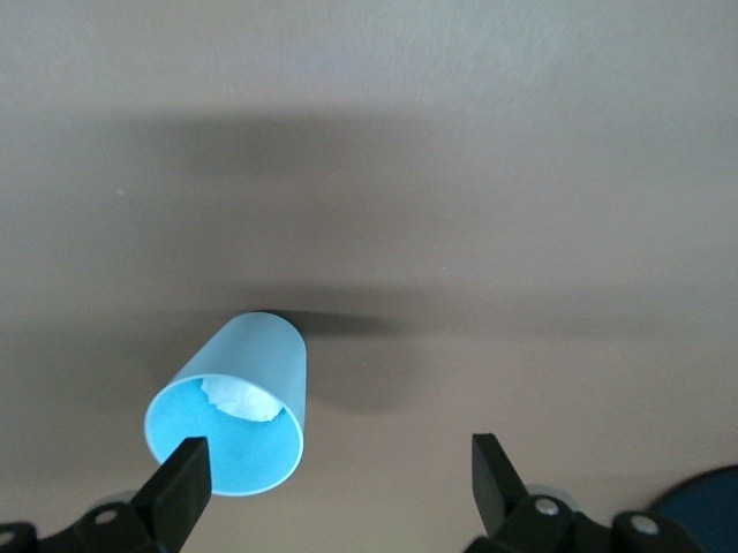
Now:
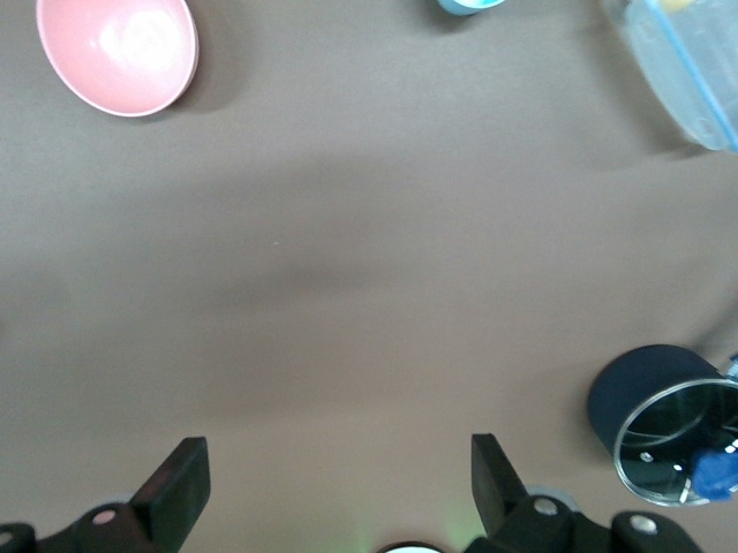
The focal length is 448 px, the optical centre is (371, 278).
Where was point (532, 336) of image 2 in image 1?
[564, 427]
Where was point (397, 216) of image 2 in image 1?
[356, 174]
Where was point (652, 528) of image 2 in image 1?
on the gripper
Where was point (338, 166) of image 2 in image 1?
[242, 44]
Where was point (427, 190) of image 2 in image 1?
[425, 130]
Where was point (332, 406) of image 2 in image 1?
hidden
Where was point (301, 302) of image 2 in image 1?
[154, 312]
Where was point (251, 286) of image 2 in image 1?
[57, 269]
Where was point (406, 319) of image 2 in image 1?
[348, 370]
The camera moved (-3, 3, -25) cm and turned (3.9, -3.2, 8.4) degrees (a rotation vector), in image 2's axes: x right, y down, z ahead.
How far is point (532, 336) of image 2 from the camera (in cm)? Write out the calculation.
In image 1: (564, 427)
Lens distortion: small
With the camera's turn undone = (564, 427) rotated by (-3.9, 3.2, -8.4) degrees = (623, 433)
Parallax in y = 433 - 336 = 97 px
Pixels from centre = 433 - 278 = 155 px
Depth = (focal length * move down - pixels from centre * move ahead) / parallax = (448 * 3 - 155 * (-25)) / 97 = (1344 - (-3875)) / 97 = 5219 / 97 = 53.8 cm
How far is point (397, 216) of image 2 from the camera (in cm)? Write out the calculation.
In image 1: (356, 174)
Lens distortion: small
With the camera's turn undone = (356, 174) rotated by (-3.9, 3.2, -8.4) degrees = (368, 207)
Parallax in x = 368 - 397 = -29 px
Pixels from centre = 368 - 371 = -3 px
Depth = (focal length * move right - pixels from centre * move ahead) / parallax = (448 * (-3) - (-3) * (-25)) / (-29) = (-1344 - 75) / (-29) = -1419 / (-29) = 48.9 cm
